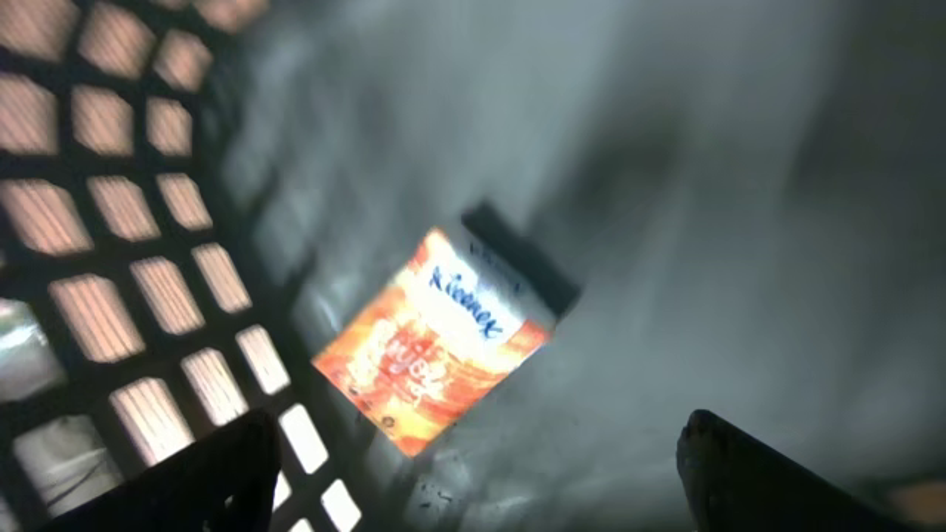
Q: find the forward offset of the tissue pack near (x=430, y=355) from the fingertips along the tool axis
Answer in a sentence.
A: Along the tool axis, the tissue pack near (x=430, y=355) sits beyond the tool tip by 6.5cm.
Q: how far left-right is the tissue pack near (x=430, y=355) relative to the hand
Answer in a sentence.
A: To be in line with the tissue pack near (x=430, y=355), the fingertips should slide 1.5cm to the left.
